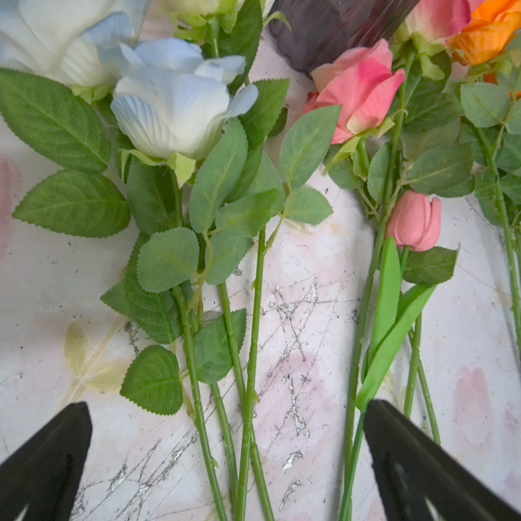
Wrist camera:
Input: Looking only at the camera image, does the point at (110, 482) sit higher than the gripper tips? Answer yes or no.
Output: No.
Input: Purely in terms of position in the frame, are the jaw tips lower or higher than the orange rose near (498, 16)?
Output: In the frame, the jaw tips appear lower than the orange rose near (498, 16).
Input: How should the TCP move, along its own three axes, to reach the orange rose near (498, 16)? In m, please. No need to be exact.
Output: In the end effector's own frame, reaching the orange rose near (498, 16) takes a move of 0.22 meters to the right, 0.14 meters up and 0.23 meters forward.
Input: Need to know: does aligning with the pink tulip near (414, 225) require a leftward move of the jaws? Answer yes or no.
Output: no
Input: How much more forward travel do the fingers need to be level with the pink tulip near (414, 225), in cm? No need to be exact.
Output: Counting only the direction the gripper points, the pink tulip near (414, 225) is ahead of the jaw tips by 14 centimeters.
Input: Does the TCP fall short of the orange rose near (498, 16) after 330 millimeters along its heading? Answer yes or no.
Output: no
